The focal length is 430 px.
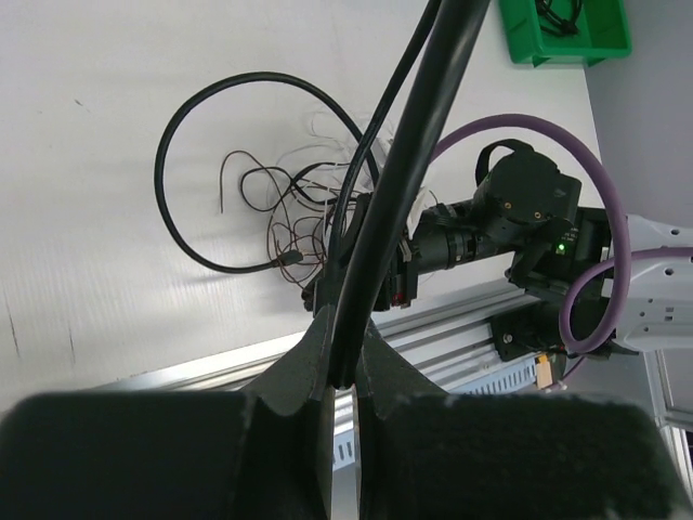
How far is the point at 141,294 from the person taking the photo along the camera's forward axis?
41.9cm

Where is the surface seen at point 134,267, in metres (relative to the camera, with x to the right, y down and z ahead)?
(-0.212, 0.000, 0.418)

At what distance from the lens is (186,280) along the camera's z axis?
1.440ft

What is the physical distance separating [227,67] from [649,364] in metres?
0.86

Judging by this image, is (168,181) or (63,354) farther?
(168,181)

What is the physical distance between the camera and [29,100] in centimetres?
38.9

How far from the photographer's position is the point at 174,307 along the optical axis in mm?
432

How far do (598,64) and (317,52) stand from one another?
1.946 feet

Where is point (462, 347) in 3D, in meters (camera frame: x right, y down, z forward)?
(0.159, 0.113, 0.594)

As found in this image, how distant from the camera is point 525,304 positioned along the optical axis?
0.65 m

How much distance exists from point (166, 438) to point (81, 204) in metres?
0.45

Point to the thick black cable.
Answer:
(420, 130)

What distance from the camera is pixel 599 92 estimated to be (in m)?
0.81

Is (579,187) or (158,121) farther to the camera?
(158,121)

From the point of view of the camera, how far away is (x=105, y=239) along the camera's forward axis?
409 mm

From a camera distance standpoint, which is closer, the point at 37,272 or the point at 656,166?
the point at 37,272

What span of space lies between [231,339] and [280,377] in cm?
39.1

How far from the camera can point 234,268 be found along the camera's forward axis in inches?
18.10
